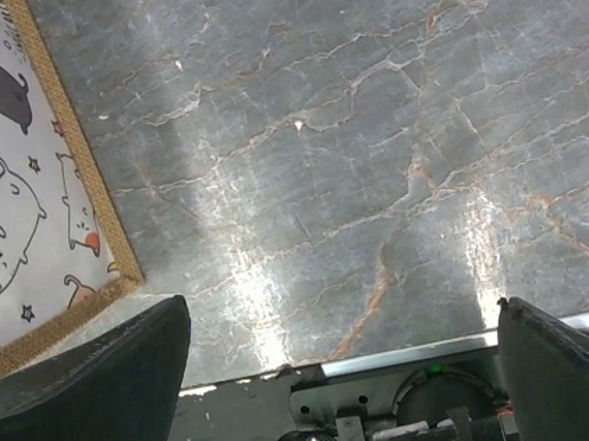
1. From this vantage point, how far off is the surface at [121, 347], in mm? Return JSON.
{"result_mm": 112}
2. I want to know how far the surface at [80, 316] is from the camera. (Unit: mm) Return JSON.
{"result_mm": 318}
3. For this image, determine the depth of the surface at [291, 377]. (Unit: mm) Return JSON.
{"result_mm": 362}
4. Less than 230 mm from the camera: is that where the surface at [488, 14] is? Return JSON.
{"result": false}
5. What's the z-distance of the surface at [564, 173] from the camera, in mm? Return JSON.
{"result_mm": 300}
6. Who's farther from the camera here, the surface at [503, 152] or the surface at [10, 423]? Return JSON.
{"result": "surface at [503, 152]"}
7. Between the surface at [291, 377] and the surface at [10, 423], what's the distance, in mm? Return JSON.
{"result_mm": 298}
8. Report the point-to-point distance between the surface at [121, 347] and the surface at [503, 152]. (Unit: mm) Return JSON.
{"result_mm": 256}
